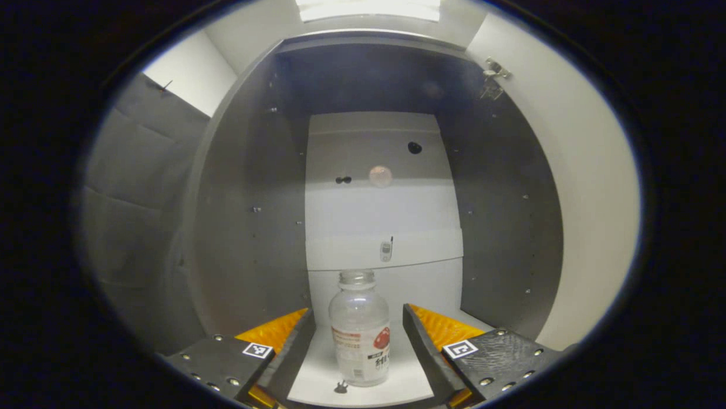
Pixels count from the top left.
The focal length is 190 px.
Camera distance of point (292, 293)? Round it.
Maybe 28 centimeters.
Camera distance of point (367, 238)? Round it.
Maybe 42 centimeters.
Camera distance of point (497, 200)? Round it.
Maybe 28 centimeters.
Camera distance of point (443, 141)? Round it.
Maybe 48 centimeters.
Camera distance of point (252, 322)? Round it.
Maybe 14 centimeters.
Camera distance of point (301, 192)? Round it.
Maybe 41 centimeters.
